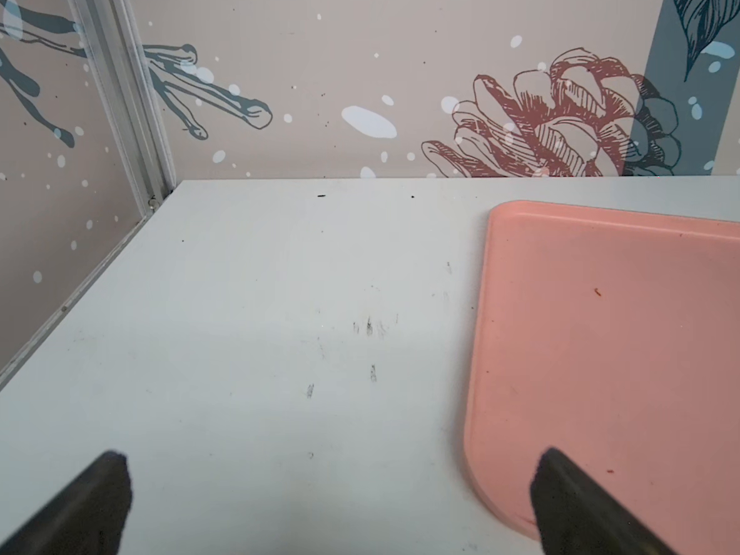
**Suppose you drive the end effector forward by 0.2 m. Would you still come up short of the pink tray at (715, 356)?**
no

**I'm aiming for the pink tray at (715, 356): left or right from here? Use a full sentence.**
In the photo, the pink tray at (715, 356) is found to the right of the gripper.

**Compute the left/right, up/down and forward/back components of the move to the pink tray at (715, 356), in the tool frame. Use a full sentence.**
Measured from the fingertips in the gripper frame, the pink tray at (715, 356) lies 0.230 m to the right, 0.087 m down and 0.125 m forward.

